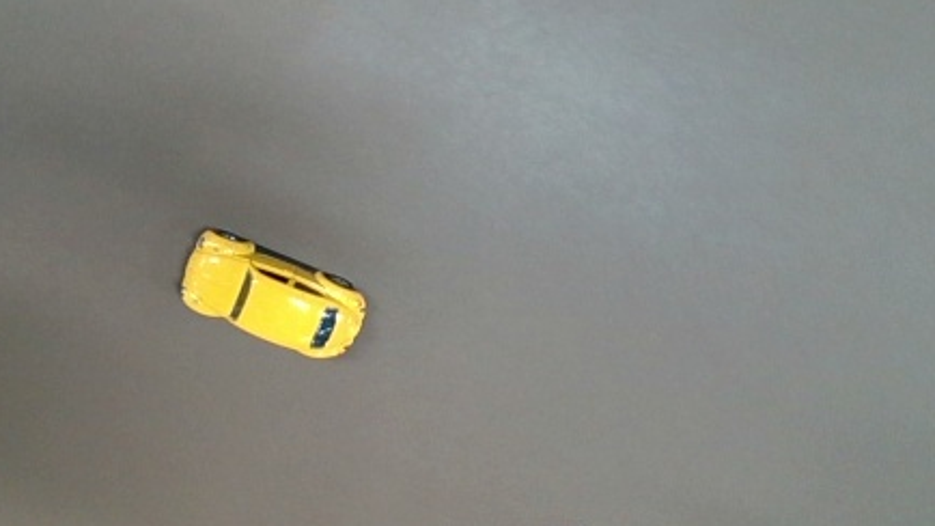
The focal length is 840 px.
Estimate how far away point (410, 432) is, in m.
0.51
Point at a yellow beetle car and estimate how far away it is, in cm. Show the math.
Location: (289, 302)
Edge pixels: (188, 262), (358, 330)
Span in pixels = √((358 − 188)² + (330 − 262)²) = 183 px
Actual span ≈ 10.3 cm
Depth = focal length × actual span / span in pixels = 840 × 10.3 / 183 = 47.3 cm
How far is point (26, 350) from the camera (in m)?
0.51
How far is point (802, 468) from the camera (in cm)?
50.2
